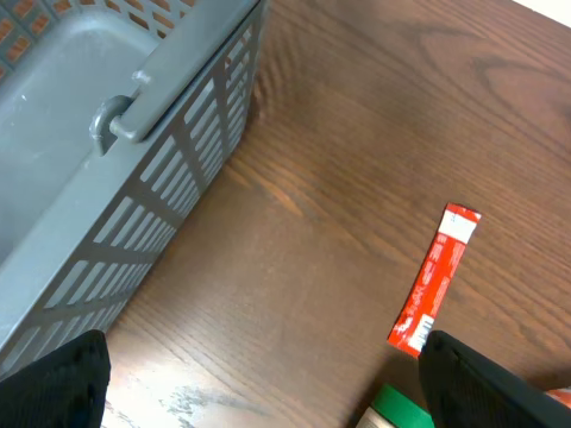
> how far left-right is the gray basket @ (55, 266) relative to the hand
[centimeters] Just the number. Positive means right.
-7.0
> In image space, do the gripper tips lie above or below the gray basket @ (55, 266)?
below
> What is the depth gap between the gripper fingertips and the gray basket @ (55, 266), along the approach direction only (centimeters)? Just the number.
3.9
